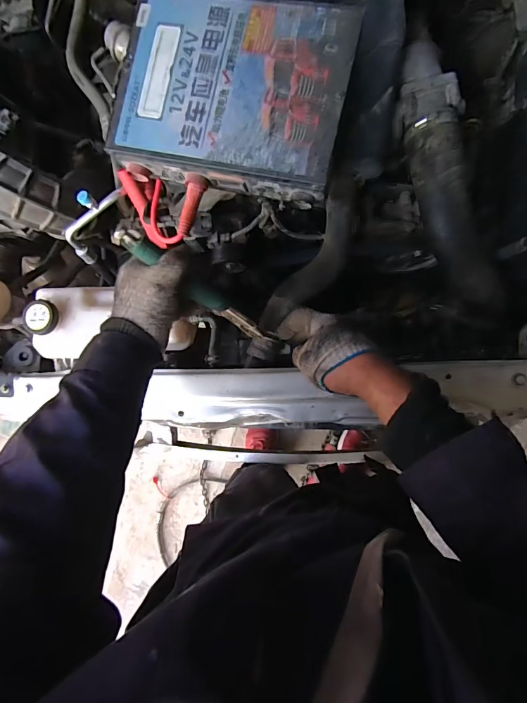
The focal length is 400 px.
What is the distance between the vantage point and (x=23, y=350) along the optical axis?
0.616m

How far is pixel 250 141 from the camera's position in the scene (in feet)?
1.586

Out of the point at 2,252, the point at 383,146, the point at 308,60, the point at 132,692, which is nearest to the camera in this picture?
the point at 132,692

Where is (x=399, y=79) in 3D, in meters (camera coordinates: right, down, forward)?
(0.192, -0.383, 0.556)

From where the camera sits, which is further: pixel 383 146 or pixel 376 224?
pixel 376 224

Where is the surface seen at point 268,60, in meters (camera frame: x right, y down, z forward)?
(0.006, -0.354, 0.481)

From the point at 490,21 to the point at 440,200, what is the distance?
44.0cm

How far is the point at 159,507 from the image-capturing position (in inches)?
57.88

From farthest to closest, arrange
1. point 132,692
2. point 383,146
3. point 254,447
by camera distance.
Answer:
point 254,447
point 383,146
point 132,692

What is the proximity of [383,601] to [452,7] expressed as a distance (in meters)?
0.929

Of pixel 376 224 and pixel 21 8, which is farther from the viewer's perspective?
pixel 21 8

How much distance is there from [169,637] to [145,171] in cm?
53.3

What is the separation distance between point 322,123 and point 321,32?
11.2 cm

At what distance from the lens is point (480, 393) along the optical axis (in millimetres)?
497

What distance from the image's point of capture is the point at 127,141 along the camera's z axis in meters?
0.506

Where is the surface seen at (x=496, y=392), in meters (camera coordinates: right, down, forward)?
(0.288, 0.050, 0.493)

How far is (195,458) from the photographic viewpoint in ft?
4.808

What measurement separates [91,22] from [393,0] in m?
0.563

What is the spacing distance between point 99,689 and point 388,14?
0.753 meters

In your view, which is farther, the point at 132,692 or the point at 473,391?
the point at 473,391

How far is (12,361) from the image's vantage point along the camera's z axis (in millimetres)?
623

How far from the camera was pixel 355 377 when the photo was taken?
0.435m

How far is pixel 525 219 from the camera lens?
1.894 feet
